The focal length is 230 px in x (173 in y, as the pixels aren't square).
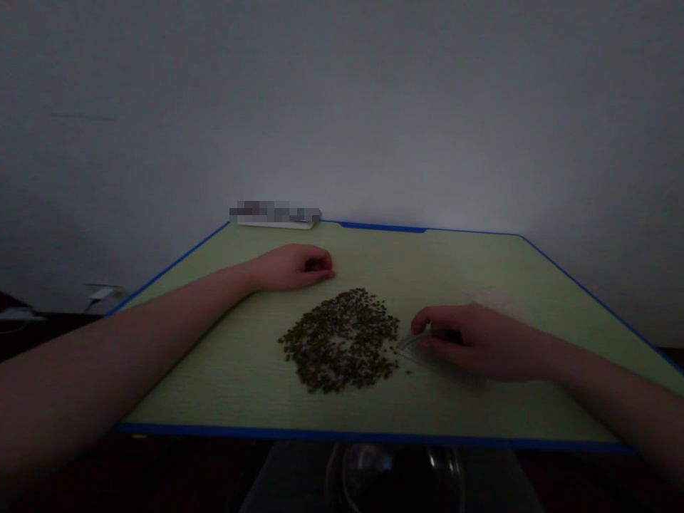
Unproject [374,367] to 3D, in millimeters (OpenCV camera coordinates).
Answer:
(33, 146, 221)

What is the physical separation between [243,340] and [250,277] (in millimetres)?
88

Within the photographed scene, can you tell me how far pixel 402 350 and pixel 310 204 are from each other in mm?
420

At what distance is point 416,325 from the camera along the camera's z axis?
9.22 inches

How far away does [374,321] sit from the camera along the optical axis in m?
0.268

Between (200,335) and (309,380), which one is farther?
(200,335)

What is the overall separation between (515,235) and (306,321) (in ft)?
1.660

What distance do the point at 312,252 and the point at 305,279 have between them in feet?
0.160

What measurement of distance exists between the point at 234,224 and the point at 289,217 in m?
0.106

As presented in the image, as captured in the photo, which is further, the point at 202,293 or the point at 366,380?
the point at 202,293

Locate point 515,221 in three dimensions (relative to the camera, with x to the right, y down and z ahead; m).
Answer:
(0.378, -0.101, 0.464)

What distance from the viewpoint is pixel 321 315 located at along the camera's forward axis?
10.73 inches

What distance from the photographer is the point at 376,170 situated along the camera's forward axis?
491 millimetres

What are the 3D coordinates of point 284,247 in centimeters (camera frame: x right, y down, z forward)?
(-7.7, -1.6, 31.8)

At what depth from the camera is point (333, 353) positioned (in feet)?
0.757

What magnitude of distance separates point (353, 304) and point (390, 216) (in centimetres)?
30.9

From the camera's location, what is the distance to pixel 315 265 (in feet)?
1.143

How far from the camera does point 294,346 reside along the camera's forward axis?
0.242m

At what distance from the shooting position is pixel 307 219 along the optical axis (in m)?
0.491

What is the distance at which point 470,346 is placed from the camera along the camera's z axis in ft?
0.636
